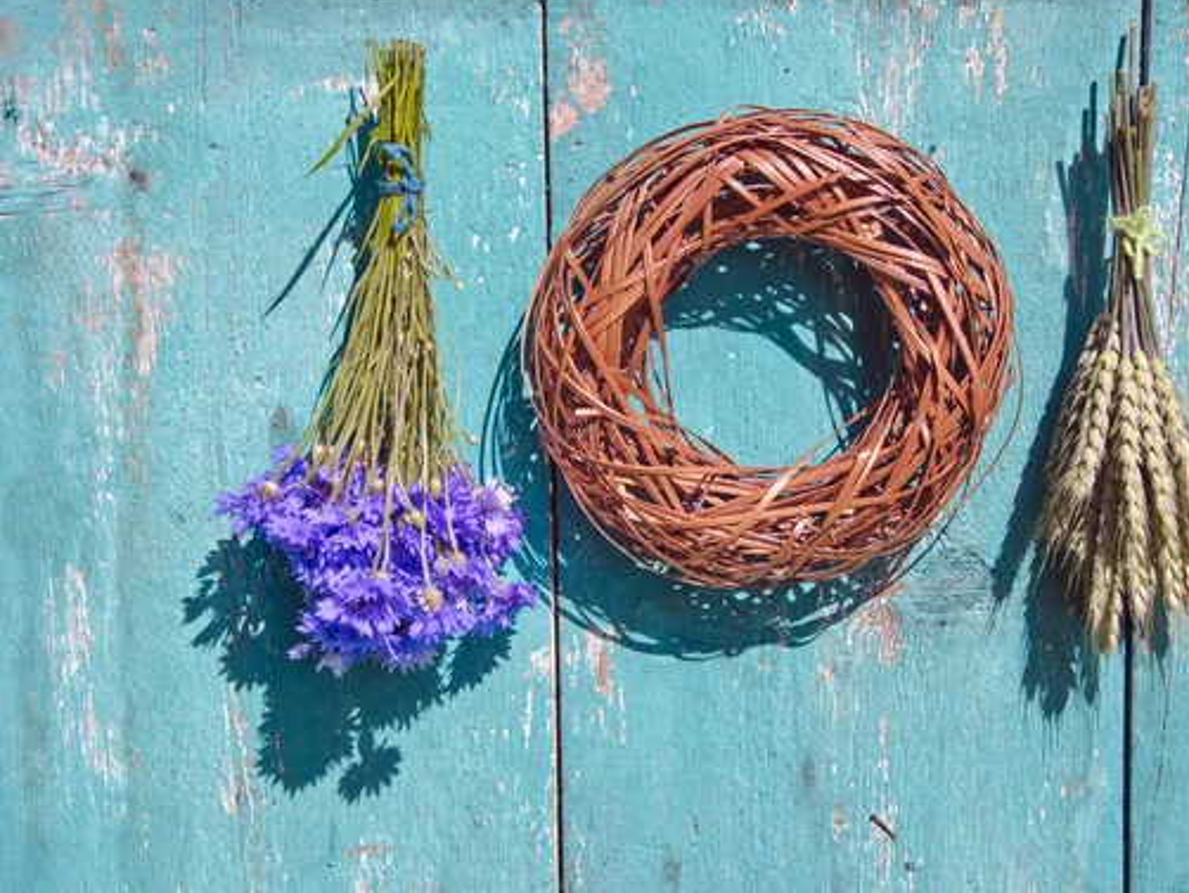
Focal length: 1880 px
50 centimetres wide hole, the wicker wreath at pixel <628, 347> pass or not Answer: Yes.
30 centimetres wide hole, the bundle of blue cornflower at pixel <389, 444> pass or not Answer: Yes.
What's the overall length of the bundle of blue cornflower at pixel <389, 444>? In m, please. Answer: Around 0.294 metres.
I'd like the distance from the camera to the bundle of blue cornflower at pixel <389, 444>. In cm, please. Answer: Around 89.9 centimetres.
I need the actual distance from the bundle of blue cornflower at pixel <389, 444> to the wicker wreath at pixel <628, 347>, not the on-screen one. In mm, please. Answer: Around 124 millimetres.
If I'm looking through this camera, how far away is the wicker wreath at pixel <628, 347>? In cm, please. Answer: Around 91.2 centimetres.
